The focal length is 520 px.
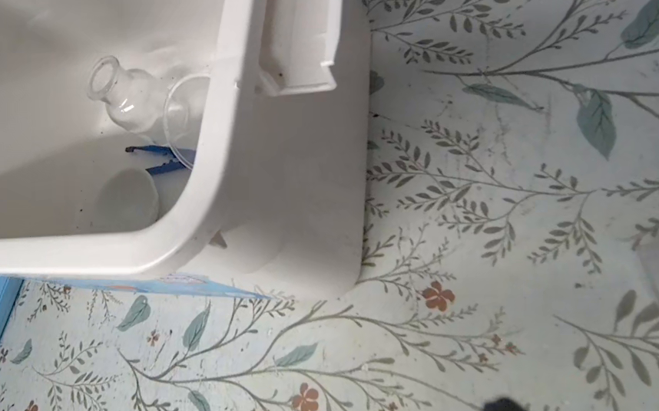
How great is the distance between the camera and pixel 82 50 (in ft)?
1.329

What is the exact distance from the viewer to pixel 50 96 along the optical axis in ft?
1.354

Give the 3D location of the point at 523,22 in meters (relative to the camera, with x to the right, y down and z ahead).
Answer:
(0.109, -0.101, 0.317)

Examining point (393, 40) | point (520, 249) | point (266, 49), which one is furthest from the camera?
point (393, 40)

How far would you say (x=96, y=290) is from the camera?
40.1cm

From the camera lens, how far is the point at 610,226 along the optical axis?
0.886 feet

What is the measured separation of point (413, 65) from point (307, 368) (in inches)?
7.28

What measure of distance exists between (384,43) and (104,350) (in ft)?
0.957

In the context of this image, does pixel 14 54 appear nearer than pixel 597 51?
No

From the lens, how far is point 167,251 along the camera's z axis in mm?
152

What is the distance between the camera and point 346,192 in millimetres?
289

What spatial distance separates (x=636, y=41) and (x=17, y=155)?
0.417 m

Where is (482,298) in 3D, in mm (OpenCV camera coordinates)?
(71, 41, 283)

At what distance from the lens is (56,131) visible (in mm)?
421

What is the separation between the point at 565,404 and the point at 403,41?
0.683 ft

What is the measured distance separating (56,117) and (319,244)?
30.2cm

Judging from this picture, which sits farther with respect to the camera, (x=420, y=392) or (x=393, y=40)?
(x=393, y=40)

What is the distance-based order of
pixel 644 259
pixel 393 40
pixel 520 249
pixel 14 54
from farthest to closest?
1. pixel 14 54
2. pixel 393 40
3. pixel 520 249
4. pixel 644 259

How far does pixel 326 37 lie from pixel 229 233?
7.8 centimetres

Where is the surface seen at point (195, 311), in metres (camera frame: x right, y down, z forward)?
(-0.094, 0.067, 0.354)

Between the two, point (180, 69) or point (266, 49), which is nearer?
point (266, 49)

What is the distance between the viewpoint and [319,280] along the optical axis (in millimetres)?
268

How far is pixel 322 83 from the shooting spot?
19.1cm
